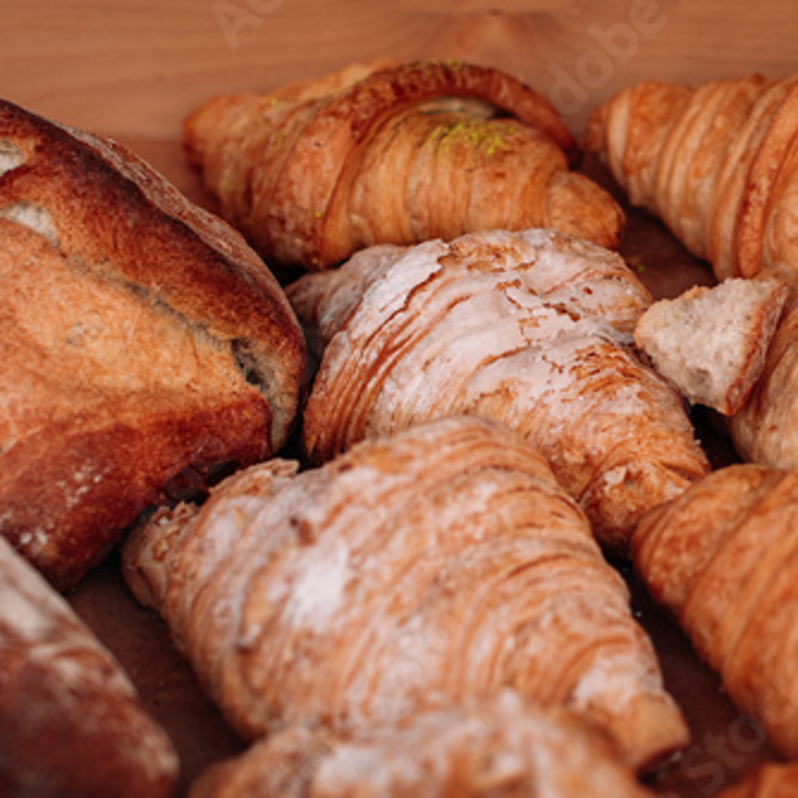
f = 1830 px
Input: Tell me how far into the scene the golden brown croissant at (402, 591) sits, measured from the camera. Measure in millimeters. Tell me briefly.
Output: Estimated at 433 mm.
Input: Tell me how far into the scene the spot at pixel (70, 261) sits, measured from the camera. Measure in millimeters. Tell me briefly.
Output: Estimated at 509 mm.
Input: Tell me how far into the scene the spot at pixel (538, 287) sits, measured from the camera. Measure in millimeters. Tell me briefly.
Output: Estimated at 549 mm.
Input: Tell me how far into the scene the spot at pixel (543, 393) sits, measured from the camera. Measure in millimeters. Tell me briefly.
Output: Estimated at 509 mm.
